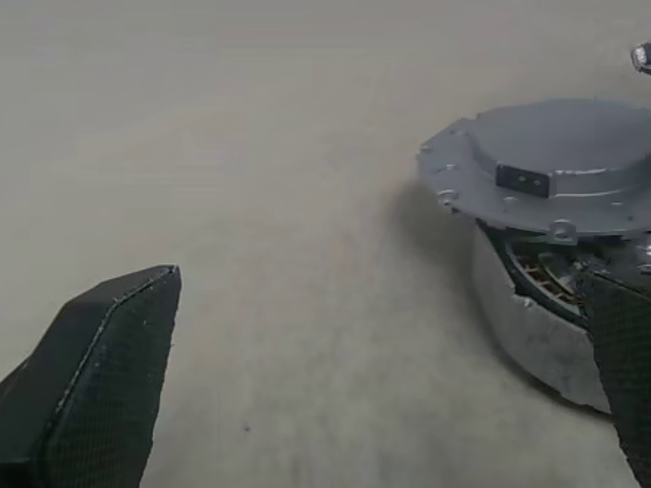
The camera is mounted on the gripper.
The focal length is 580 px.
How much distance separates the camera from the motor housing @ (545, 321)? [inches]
5.6in.
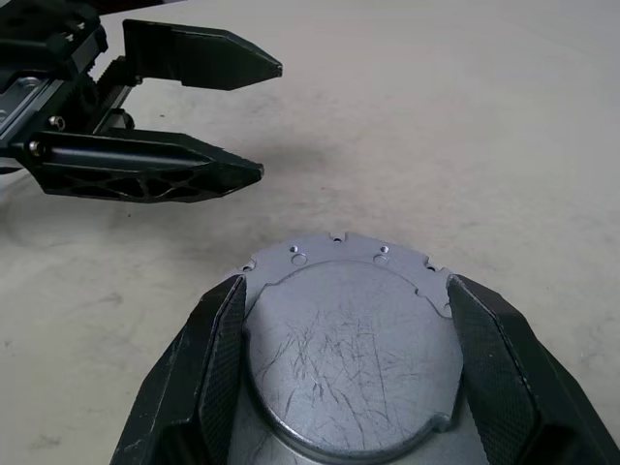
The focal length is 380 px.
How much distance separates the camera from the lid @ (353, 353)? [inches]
3.7in.
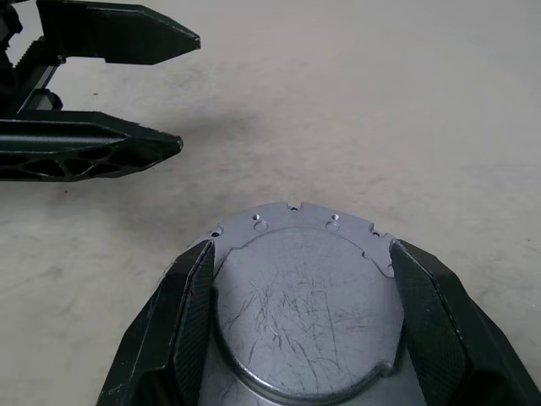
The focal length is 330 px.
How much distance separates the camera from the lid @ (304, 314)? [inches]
3.7in.
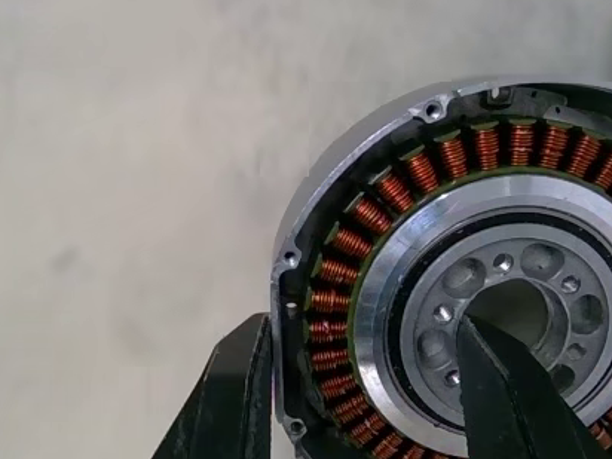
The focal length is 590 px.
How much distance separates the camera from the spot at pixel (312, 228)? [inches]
3.9in.
